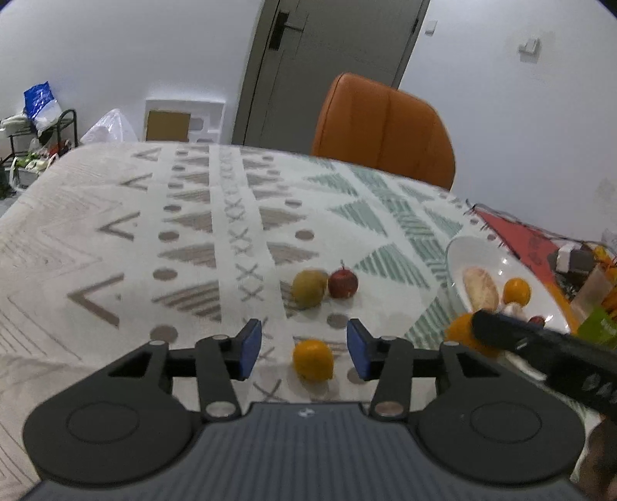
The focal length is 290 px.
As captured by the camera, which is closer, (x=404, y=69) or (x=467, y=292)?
(x=467, y=292)

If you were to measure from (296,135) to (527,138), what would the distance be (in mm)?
1239

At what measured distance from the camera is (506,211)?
865 mm

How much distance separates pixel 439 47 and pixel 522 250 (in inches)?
50.91

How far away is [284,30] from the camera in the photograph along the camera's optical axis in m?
1.151

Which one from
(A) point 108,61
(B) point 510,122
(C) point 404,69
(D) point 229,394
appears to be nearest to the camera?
(D) point 229,394

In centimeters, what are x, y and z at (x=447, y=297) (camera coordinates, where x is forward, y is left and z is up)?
(26.2, -14.2, -4.1)

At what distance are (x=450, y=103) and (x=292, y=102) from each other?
0.854 metres

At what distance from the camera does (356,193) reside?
38.2cm

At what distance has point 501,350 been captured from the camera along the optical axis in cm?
11.6

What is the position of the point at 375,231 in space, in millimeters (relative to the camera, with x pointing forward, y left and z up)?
(319, -79, 30)

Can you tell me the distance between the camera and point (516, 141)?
0.786 m

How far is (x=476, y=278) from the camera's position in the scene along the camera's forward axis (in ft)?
0.924

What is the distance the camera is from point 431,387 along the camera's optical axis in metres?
0.179

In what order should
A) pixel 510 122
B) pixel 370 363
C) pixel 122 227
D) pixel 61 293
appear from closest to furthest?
pixel 370 363, pixel 61 293, pixel 122 227, pixel 510 122

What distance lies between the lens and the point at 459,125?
1065 mm

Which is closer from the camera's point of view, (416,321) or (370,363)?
(370,363)

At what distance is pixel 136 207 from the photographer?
0.242 meters

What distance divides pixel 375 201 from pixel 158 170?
0.285 m

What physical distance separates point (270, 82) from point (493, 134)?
1142mm

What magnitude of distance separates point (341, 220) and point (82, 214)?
273 millimetres

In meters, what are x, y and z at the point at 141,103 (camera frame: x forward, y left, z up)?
(1.223, 0.905, 0.849)

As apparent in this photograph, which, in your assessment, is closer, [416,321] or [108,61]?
[416,321]
